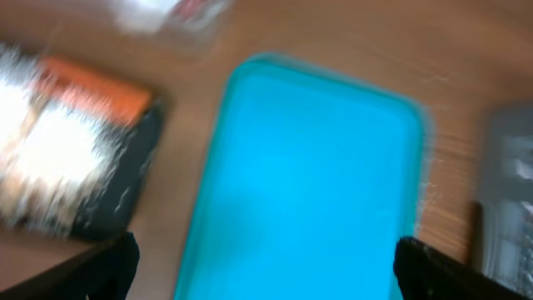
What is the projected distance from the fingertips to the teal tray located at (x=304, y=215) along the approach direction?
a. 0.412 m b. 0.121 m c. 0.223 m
c. 0.223 m

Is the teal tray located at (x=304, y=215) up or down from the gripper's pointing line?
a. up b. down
b. down

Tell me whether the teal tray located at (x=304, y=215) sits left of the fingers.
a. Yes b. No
b. No

